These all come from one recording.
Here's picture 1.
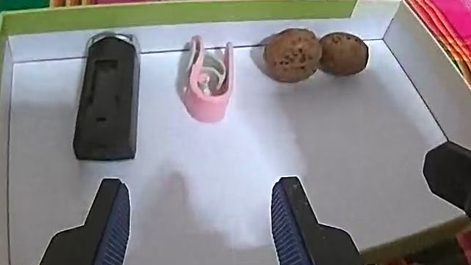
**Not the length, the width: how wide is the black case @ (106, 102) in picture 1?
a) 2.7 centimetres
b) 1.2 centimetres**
a

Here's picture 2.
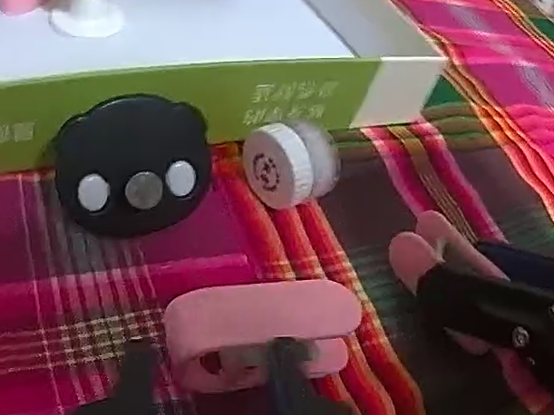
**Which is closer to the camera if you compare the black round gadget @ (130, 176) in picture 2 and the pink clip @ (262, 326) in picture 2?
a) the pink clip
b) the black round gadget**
a

